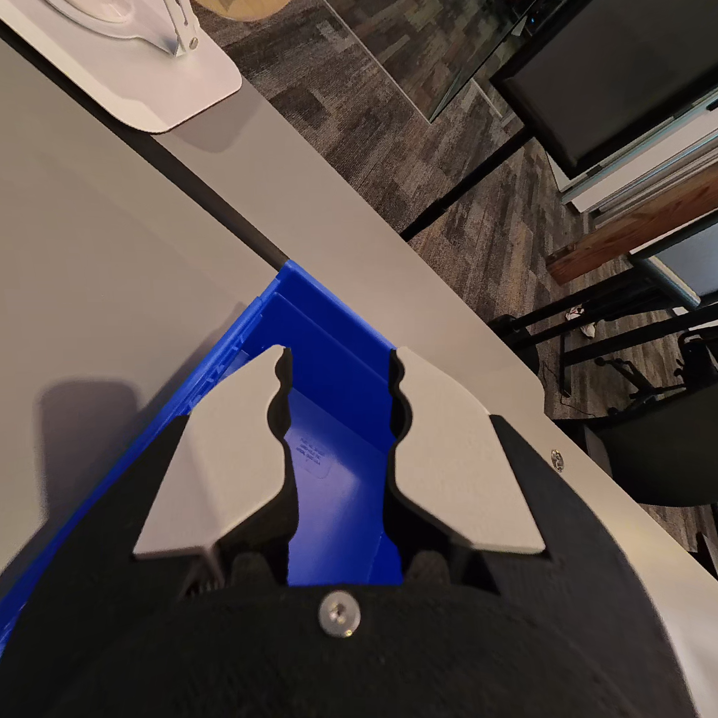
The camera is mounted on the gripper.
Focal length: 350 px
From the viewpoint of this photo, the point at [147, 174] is twenty-eight centimetres away.
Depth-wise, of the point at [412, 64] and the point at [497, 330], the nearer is the point at [497, 330].
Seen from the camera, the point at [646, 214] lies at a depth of two hundred twenty-seven centimetres.
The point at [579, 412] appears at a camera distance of two hundred twenty-two centimetres.
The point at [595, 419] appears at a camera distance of ninety-four centimetres.
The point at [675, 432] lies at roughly eighty-eight centimetres from the camera.
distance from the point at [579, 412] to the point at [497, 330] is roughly one hundred seventy-eight centimetres
